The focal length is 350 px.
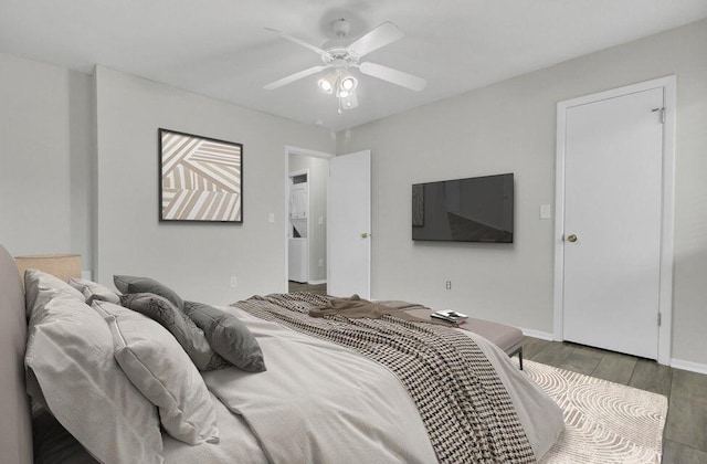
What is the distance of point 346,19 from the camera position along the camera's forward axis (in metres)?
2.52

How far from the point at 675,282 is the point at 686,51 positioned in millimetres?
1750

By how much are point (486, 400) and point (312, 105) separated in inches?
147

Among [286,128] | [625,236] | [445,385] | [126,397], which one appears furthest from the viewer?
[286,128]

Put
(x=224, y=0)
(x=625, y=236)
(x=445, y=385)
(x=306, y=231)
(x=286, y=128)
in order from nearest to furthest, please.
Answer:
1. (x=445, y=385)
2. (x=224, y=0)
3. (x=625, y=236)
4. (x=286, y=128)
5. (x=306, y=231)

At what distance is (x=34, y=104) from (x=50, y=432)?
11.2 feet

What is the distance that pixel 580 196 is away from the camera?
3.13 meters

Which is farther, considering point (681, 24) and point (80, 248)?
point (80, 248)

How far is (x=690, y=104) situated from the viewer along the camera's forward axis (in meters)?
2.63

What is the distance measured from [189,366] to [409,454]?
0.74m

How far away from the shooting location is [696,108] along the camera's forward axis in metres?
2.61

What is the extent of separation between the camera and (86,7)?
2.41m

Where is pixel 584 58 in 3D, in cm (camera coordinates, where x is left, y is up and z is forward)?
(-204, 153, 310)

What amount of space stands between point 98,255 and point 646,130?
4.81 metres

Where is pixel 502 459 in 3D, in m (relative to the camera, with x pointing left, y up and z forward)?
(-0.55, -0.84, 1.30)

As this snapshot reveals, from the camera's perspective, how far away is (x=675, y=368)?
266 cm

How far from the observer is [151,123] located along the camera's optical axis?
3574mm

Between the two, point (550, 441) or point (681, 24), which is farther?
point (681, 24)

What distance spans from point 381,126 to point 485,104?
1443 mm

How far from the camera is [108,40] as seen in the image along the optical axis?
2.83 metres

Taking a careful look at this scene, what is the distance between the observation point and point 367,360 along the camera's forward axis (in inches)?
53.5

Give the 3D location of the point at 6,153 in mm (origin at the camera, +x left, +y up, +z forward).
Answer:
(2920, 664, 2955)

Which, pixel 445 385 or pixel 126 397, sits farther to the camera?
pixel 445 385
